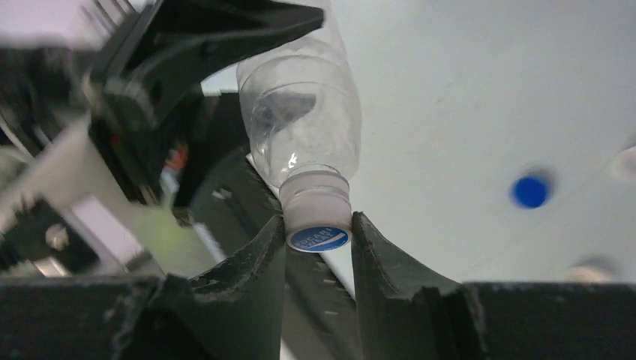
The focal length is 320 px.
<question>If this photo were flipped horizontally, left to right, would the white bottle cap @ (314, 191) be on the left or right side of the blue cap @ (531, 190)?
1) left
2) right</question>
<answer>2) right</answer>
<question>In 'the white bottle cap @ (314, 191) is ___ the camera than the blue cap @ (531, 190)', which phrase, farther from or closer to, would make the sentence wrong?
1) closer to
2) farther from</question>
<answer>2) farther from</answer>
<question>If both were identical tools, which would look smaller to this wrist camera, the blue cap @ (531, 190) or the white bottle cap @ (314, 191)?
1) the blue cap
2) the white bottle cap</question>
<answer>1) the blue cap</answer>
